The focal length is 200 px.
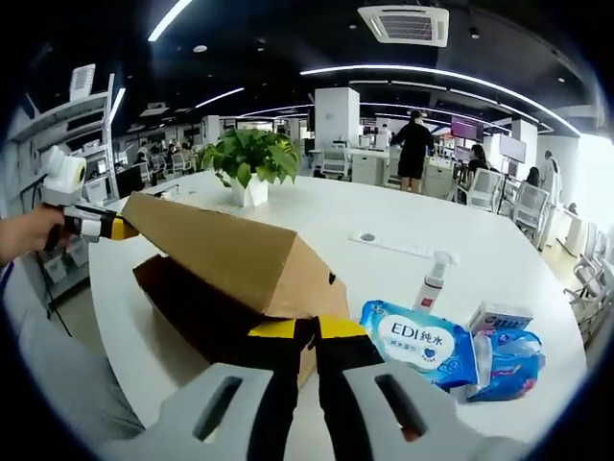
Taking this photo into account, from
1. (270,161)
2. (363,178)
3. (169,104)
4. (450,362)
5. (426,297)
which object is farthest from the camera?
(169,104)

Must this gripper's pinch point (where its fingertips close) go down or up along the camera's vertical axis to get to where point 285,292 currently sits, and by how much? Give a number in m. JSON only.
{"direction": "up", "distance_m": 0.027}

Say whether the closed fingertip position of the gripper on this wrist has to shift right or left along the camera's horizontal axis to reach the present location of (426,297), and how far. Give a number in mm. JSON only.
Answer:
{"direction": "right", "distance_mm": 151}

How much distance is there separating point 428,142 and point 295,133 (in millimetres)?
4297

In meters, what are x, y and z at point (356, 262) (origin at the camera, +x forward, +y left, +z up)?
(0.416, -0.103, -0.076)

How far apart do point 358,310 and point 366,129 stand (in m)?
6.381

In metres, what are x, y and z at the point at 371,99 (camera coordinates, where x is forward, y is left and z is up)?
(5.154, -1.987, 3.961)

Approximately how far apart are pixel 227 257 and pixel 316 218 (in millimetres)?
542

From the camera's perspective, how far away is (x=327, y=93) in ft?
15.457

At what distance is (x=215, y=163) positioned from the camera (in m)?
0.619

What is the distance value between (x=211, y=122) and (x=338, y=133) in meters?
3.970

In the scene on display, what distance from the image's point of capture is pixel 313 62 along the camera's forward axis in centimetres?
314.9

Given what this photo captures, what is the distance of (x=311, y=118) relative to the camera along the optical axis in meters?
5.338

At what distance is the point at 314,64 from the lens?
3237 mm

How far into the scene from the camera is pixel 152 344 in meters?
0.201

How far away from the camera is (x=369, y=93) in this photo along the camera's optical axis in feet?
16.204

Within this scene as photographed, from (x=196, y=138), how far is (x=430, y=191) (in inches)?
266.24

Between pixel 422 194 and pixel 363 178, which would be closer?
pixel 422 194

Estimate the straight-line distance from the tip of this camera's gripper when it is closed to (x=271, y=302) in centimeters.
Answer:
6.3

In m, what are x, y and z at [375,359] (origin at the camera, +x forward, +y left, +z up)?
(0.062, -0.026, -0.050)

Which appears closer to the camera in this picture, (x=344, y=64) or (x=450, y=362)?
(x=450, y=362)

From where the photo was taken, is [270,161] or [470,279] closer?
[470,279]

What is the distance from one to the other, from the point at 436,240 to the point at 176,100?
653.2 centimetres

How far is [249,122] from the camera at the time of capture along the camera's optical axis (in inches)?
224.66

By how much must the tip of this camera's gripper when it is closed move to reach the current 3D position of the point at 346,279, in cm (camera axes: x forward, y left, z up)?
(24.1, -6.3, -4.3)

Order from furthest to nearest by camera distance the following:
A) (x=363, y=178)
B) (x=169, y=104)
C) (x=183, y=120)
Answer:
(x=183, y=120)
(x=169, y=104)
(x=363, y=178)

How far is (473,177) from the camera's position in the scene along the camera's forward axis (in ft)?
5.603
